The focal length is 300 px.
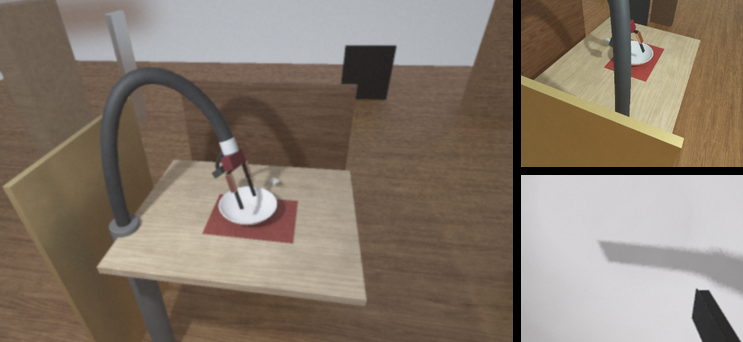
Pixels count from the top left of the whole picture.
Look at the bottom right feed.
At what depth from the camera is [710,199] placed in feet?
0.427

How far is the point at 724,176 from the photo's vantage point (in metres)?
0.117

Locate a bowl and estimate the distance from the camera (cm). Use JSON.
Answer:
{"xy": [621, 195], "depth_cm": 13.6}

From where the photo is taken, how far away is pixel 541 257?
174 mm

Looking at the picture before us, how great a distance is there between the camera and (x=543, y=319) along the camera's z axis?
187mm

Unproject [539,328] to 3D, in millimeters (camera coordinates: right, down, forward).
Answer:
(-58, 44, 186)

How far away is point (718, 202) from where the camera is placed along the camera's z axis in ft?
0.428

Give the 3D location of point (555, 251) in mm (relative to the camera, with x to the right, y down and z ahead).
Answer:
(-45, -4, 171)

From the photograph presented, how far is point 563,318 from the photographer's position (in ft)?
0.622

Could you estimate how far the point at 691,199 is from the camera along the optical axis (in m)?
0.132

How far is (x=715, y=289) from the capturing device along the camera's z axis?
160mm
